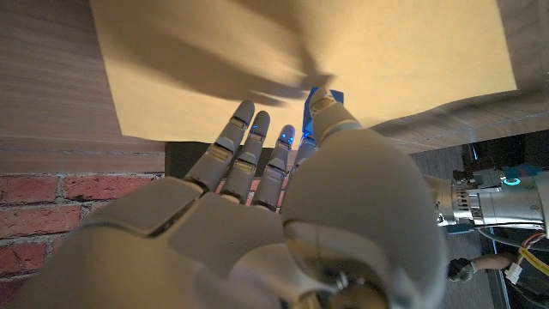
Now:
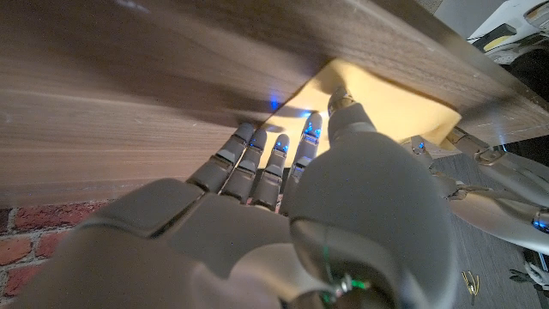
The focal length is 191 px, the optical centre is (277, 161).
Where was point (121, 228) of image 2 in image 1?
on the gripper
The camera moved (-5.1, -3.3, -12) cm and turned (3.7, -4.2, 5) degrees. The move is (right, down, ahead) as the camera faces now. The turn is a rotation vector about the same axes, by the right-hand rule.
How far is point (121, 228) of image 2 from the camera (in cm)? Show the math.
Match in image 1: it moves with the camera, so can't triangulate
Depth ≈ 5.4 cm
